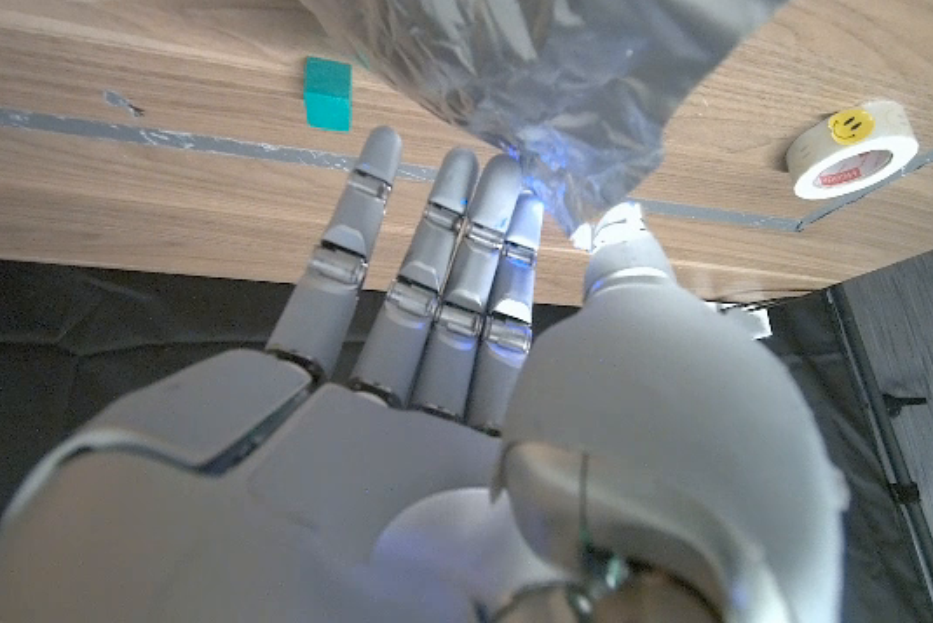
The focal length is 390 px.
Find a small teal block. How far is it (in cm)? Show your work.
Location: (326, 89)
Opposite edges: (304, 93), (349, 93)
Apparent span = 349 - 304 = 45 px
Physical span ≈ 2.6 cm
Distance from the camera = focal length · physical span / apparent span = 390 · 2.6 / 45 = 22.5 cm
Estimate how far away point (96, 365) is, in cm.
47.0
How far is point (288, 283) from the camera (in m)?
0.528
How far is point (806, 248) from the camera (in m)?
0.456
